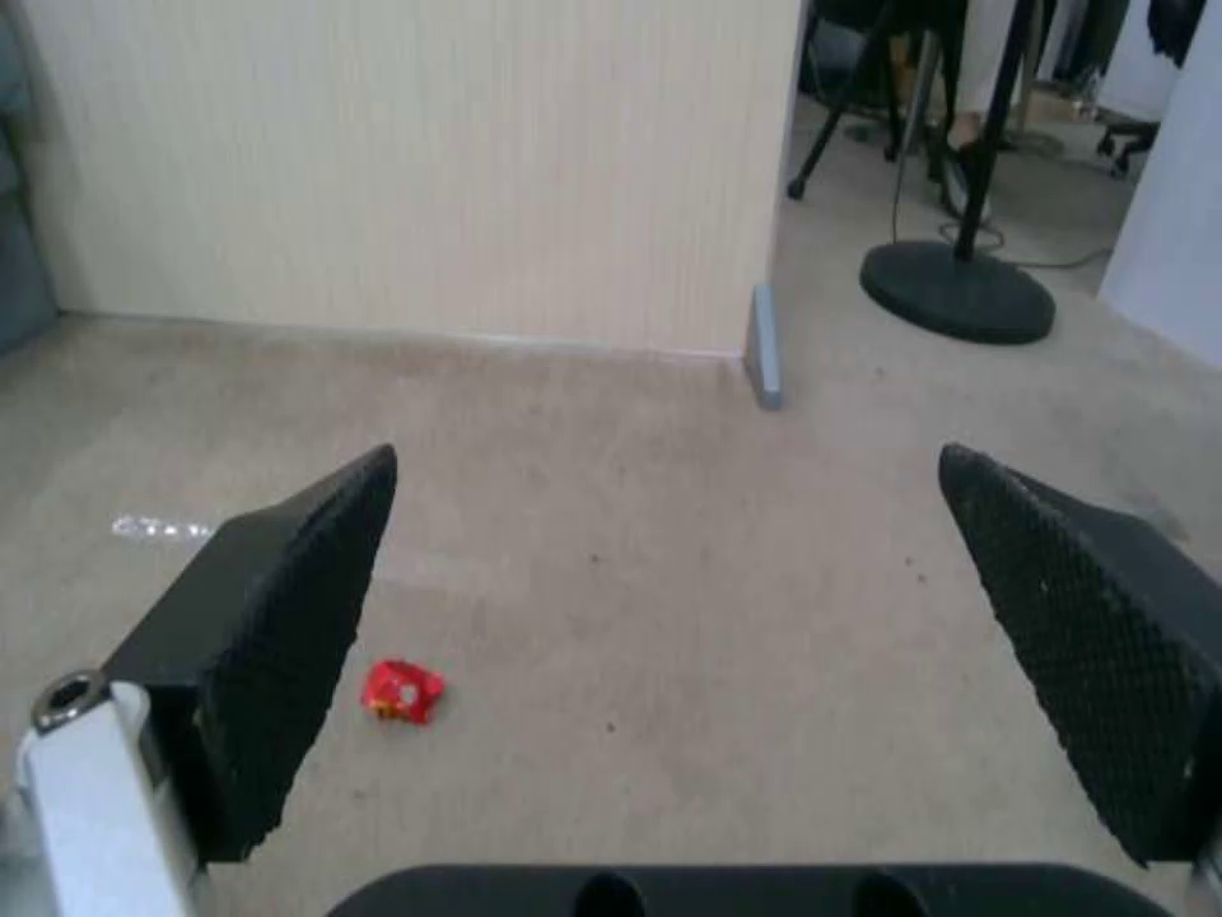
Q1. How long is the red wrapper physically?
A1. 2.6 inches

